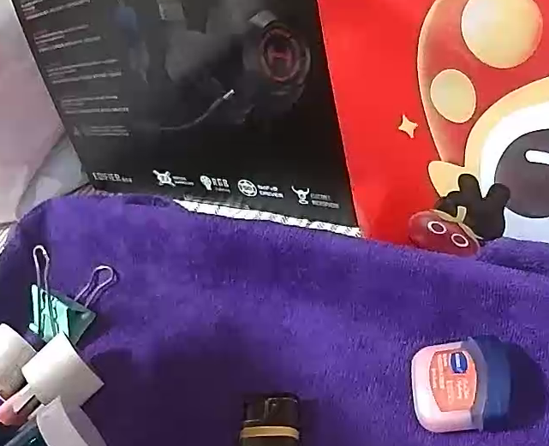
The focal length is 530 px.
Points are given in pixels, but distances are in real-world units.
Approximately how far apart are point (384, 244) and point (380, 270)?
1.1cm

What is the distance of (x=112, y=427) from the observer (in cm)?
21.7

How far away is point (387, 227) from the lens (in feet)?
0.765

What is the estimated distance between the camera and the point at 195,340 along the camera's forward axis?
23.9 centimetres

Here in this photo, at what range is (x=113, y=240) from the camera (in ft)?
0.940

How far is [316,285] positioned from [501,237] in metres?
0.081

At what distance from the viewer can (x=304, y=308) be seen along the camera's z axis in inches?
9.07

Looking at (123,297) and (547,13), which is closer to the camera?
(547,13)

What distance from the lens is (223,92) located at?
255 mm

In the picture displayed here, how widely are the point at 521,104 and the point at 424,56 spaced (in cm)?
3.7

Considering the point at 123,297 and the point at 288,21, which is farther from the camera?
the point at 123,297

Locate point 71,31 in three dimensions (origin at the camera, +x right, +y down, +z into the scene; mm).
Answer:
(-120, -112, 274)

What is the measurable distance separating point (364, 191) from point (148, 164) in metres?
0.151

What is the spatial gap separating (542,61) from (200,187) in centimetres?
21.0

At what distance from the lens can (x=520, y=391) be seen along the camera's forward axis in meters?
0.171

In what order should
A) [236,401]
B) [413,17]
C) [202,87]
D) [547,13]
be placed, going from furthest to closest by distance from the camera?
[202,87] → [236,401] → [413,17] → [547,13]

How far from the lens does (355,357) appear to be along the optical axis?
0.209 m

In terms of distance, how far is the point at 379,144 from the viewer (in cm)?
20.8

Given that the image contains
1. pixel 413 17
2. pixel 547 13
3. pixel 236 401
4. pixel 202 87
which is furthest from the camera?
pixel 202 87

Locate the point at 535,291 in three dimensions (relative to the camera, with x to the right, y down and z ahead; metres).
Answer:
(0.094, 0.023, 0.173)

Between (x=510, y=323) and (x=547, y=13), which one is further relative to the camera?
(x=510, y=323)

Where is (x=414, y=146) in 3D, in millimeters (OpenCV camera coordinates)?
(53, -30, 198)

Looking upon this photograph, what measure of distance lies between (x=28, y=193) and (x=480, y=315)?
33.0cm
